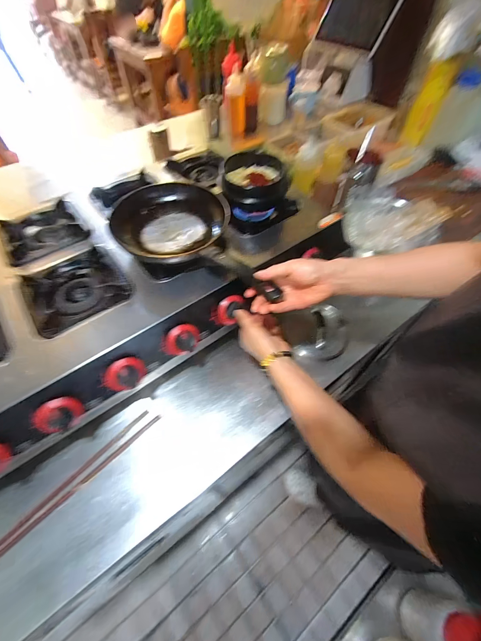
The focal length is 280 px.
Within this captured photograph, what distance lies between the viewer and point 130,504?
0.46 metres

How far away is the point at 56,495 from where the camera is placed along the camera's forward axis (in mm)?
456

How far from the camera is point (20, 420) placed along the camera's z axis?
42.0 cm

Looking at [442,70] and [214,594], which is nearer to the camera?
[442,70]

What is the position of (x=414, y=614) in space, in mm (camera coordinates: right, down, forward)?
(508, 858, 813)

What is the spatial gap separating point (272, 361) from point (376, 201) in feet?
2.00

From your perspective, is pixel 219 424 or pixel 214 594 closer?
pixel 219 424

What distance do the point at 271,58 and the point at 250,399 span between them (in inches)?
48.59

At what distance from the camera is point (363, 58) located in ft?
3.47

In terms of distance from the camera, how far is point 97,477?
18.63 inches

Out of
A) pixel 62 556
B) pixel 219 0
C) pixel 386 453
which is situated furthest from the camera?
pixel 219 0

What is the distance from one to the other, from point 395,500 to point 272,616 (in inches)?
42.03

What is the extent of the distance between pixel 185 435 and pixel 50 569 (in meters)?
0.26

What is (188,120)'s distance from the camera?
117.7 centimetres

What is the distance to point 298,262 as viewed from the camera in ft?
1.34

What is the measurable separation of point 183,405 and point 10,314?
0.35 metres

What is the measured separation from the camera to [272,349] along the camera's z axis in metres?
0.46

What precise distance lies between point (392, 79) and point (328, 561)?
6.027 ft

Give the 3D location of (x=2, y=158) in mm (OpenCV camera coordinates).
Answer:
(-1621, -1102, 1899)

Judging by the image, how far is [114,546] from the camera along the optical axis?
0.43 m

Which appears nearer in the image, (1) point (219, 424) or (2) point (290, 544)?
(1) point (219, 424)

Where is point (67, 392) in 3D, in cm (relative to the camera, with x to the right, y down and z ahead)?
(-27.9, 11.5, 44.8)

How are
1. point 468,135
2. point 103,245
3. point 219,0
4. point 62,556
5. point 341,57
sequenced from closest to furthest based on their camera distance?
point 62,556 → point 103,245 → point 219,0 → point 468,135 → point 341,57
